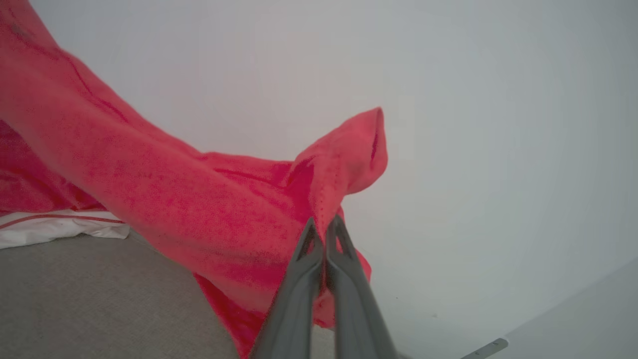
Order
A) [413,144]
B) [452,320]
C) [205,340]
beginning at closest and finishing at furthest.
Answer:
[205,340] < [413,144] < [452,320]

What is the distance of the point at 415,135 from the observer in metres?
0.28

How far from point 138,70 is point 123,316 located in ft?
0.93

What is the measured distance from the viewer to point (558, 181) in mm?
260

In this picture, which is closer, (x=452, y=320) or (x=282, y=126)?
(x=282, y=126)

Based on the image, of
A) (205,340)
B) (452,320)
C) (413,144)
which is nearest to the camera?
(205,340)

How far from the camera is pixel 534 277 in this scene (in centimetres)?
32.9

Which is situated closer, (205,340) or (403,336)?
(205,340)

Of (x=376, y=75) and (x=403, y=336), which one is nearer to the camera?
(x=376, y=75)

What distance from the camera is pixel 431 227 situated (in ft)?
1.06

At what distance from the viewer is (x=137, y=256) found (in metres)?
0.28

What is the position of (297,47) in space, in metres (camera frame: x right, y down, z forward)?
(-0.029, -0.179, 0.333)

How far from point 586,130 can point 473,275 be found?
22.9 cm

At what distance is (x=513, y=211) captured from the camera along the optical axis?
288 mm

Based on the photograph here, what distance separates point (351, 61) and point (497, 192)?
24.0cm

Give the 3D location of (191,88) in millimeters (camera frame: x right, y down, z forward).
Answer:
(-158, -112, 302)

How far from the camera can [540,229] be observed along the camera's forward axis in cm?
29.1

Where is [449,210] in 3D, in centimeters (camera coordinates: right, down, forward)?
(16.3, 4.0, 30.6)

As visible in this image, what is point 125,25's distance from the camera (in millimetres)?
284

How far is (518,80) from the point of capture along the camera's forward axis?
28.3 cm

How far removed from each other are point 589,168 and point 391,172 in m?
0.21

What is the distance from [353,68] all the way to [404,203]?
7.42 inches

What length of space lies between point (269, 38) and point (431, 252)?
37.5 centimetres
